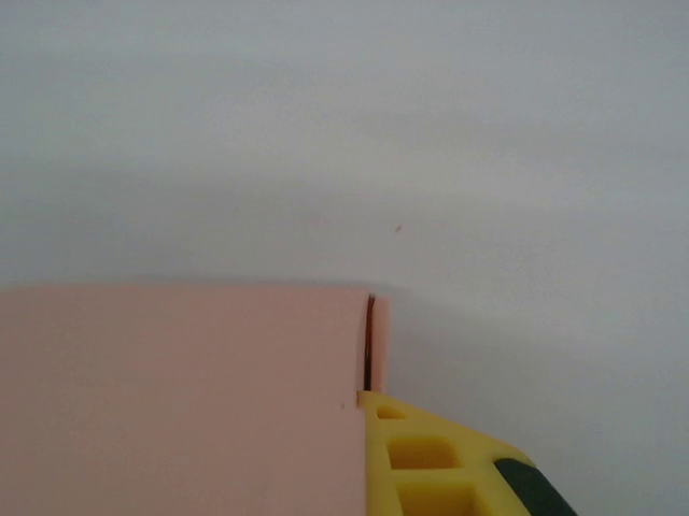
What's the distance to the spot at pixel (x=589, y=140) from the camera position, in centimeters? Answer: 25.1cm
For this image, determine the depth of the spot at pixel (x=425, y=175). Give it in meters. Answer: 0.243m
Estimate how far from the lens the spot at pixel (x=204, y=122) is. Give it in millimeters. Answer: 289mm
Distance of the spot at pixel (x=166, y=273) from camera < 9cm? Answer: no
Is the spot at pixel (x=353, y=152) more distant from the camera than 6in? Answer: yes
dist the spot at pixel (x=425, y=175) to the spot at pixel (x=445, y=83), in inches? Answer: 3.8in
